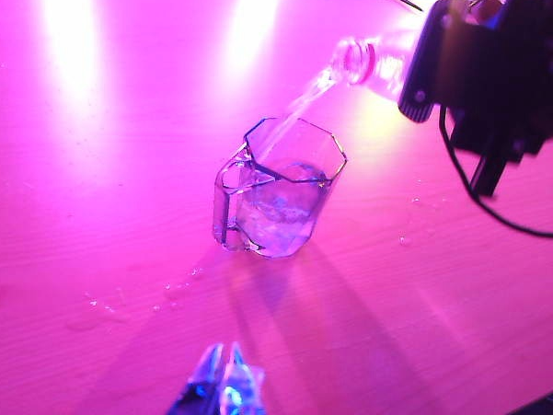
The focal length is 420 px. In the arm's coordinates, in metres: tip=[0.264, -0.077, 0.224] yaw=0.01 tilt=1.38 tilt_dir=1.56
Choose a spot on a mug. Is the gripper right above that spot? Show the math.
Mug: pixel (281, 200)
Going straight down, the gripper lands: below the image
Error right in the image ≈ 0.033 m
Error up in the image ≈ 0.187 m
Image right, in the arm's axes = (cos(yaw), sin(yaw)) = (cos(0.01), sin(0.01)) = (1.000, 0.010)
Image up, in the arm's axes = (-sin(yaw), cos(yaw)) = (-0.010, 1.000)
Move = error right × image right + error up × image up = 0.033 × (1.000, 0.010) + 0.187 × (-0.010, 1.000) = (0.031, 0.187) m
New position = tip + move = (0.264, -0.077) + (0.031, 0.187) = (0.295, 0.110) m
Length of the move = √(0.031² + 0.187²) = 0.190 m
Lined up (within 0.02 m)? 0.190 ≥ 0.02, so no
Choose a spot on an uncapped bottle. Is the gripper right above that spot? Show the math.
Uncapped bottle: pixel (377, 57)
Going straight down, the gripper lands: below the image
Error right in the image ≈ 0.093 m
Error up in the image ≈ 0.260 m
Image right, in the arm's axes = (cos(yaw), sin(yaw)) = (cos(0.01), sin(0.01)) = (1.000, 0.010)
Image up, in the arm's axes = (-sin(yaw), cos(yaw)) = (-0.010, 1.000)
Move = error right × image right + error up × image up = 0.093 × (1.000, 0.010) + 0.260 × (-0.010, 1.000) = (0.090, 0.261) m
New position = tip + move = (0.264, -0.077) + (0.090, 0.261) = (0.354, 0.184) m
Length of the move = √(0.090² + 0.261²) = 0.276 m
Lined up (within 0.02 m)? 0.276 ≥ 0.02, so no
